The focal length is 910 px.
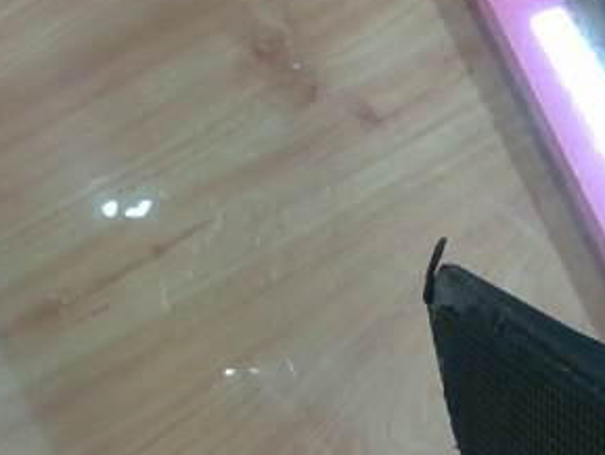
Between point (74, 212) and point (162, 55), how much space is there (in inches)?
2.15

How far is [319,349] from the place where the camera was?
28.0 cm

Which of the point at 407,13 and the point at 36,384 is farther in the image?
the point at 407,13

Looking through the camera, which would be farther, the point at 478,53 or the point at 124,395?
the point at 478,53

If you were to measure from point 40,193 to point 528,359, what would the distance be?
7.22 inches

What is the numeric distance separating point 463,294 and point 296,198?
0.144m

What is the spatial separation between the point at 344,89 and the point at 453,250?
0.060 metres

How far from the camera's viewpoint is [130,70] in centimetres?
26.8

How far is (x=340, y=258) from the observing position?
0.281m

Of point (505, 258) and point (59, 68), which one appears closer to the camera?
point (59, 68)

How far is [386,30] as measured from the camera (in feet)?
0.932

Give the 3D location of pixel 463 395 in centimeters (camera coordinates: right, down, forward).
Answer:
(2.3, 2.4, 13.8)

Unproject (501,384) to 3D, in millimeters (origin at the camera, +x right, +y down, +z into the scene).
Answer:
(25, 20, 123)

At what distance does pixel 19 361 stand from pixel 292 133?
0.107 m

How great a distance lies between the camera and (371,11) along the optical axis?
0.283m

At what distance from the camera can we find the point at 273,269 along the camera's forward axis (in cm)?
27.7

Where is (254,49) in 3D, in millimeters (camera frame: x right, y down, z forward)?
(-15, -55, 276)

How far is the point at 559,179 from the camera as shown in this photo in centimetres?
29.5

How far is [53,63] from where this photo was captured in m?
0.263

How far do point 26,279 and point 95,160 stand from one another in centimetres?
4.1

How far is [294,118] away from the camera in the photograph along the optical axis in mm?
278
